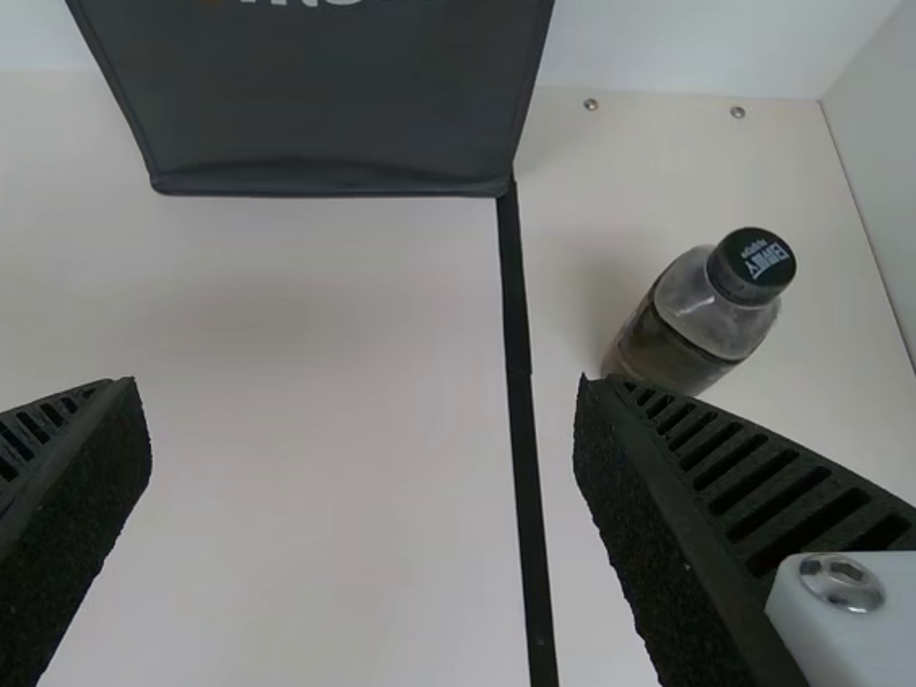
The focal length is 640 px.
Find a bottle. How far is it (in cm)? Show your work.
Pixel: (707, 312)
Edges: (656, 280), (752, 350)
Size in pixels = sqrt((752 - 656)^2 + (350 - 280)^2) = 119 px
Physical size: about 6.5 cm
Distance = focal length * physical size / size in pixels = 640 * 6.5 / 119 = 35.0 cm
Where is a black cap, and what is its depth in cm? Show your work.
Pixel: (751, 268)
Edges: (723, 294), (779, 239)
Size in pixels = sqrt((779 - 723)^2 + (294 - 239)^2) = 78 px
Physical size: about 4.1 cm
Distance = focal length * physical size / size in pixels = 640 * 4.1 / 78 = 33.6 cm
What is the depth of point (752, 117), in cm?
59.3
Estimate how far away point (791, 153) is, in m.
0.577
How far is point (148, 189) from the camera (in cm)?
52.7
